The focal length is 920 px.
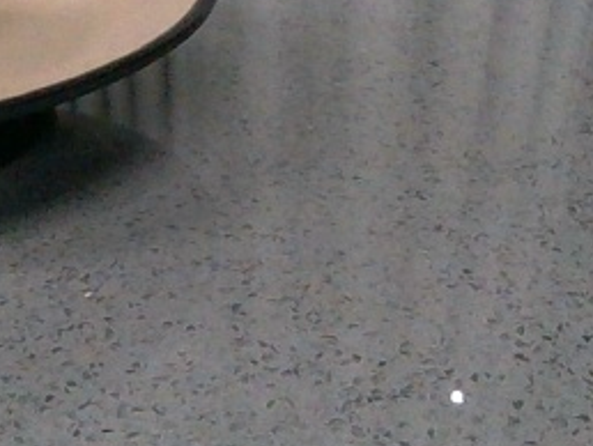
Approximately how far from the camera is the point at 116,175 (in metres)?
0.276

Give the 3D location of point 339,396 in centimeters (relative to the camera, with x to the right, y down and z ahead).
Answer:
(0.9, 3.7, 19.8)

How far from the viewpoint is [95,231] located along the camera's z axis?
0.818 ft

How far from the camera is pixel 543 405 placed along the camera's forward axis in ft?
0.657

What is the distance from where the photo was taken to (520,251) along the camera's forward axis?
9.87 inches

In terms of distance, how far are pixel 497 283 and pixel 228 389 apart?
7.9 centimetres

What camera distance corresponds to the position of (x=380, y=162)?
0.291 metres

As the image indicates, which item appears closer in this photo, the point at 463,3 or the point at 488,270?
the point at 488,270

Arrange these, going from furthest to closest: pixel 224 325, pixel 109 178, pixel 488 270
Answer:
pixel 109 178 → pixel 488 270 → pixel 224 325

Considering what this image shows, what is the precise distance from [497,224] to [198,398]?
108 millimetres

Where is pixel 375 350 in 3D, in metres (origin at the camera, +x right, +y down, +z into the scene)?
(0.018, 0.029, 0.213)

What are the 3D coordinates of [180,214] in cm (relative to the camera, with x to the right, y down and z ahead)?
(-3.3, -0.2, 25.8)

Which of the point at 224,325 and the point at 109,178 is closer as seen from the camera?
the point at 224,325

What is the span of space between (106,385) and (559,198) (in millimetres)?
149

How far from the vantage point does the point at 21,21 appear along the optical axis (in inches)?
12.41

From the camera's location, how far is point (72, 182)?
270 mm

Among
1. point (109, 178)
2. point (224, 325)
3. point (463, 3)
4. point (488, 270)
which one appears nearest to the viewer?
point (224, 325)

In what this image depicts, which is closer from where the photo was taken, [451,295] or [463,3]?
[451,295]

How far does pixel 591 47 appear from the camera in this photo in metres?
0.383

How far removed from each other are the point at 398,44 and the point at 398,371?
203mm

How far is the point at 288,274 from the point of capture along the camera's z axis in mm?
236

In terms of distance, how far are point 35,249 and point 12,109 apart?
0.041 m

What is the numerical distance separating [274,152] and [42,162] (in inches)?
2.88
